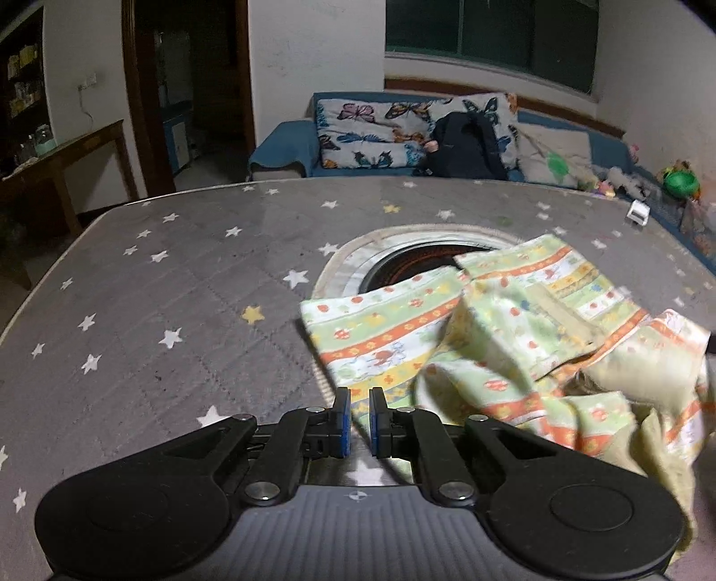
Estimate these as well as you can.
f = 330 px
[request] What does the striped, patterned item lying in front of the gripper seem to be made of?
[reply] It seems to be made of soft fabric.
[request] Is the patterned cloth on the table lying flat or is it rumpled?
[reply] Partly flat, mostly rumpled
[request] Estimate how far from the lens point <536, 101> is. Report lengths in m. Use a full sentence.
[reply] The image puts point <536, 101> at a depth of 1.8 m.
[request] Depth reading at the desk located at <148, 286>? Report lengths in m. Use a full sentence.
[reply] The estimated depth of the desk located at <148, 286> from the camera is 0.3 m.
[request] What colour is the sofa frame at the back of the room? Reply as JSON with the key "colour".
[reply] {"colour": "blue"}
